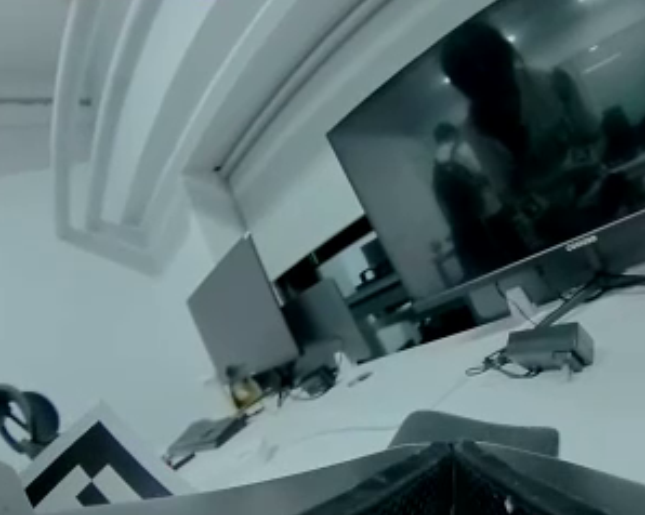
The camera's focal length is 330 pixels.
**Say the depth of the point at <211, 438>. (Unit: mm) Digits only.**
842

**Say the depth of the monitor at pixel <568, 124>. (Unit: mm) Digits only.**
312

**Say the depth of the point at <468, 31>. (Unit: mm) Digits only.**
375

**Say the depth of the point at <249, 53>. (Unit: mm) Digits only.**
1058

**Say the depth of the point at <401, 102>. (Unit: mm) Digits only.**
472

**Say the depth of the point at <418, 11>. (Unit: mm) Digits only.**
825

